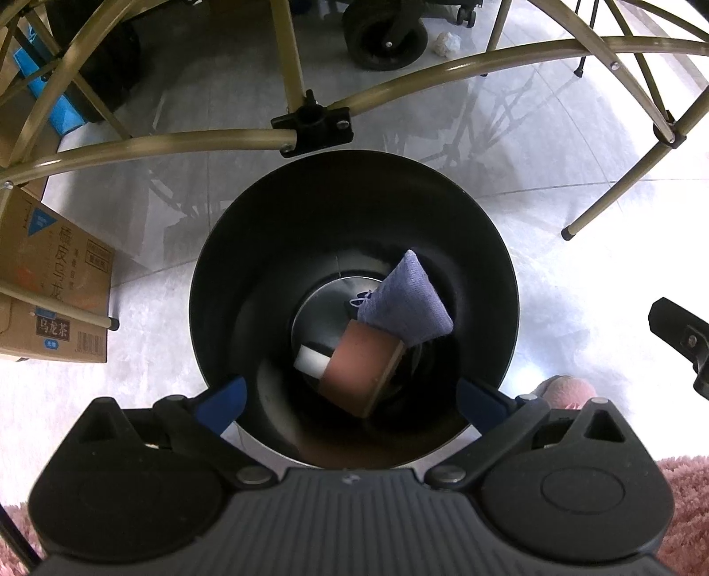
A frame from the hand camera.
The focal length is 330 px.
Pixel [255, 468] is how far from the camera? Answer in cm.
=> 6.2
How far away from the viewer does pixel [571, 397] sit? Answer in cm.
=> 38.2
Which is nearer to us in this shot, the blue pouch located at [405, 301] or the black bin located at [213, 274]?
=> black bin
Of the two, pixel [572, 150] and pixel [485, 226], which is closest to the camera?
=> pixel [485, 226]
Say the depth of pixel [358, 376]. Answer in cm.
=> 37.2
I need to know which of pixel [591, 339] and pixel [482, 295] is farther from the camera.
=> pixel [591, 339]
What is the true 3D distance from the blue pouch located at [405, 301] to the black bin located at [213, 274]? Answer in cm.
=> 21.2
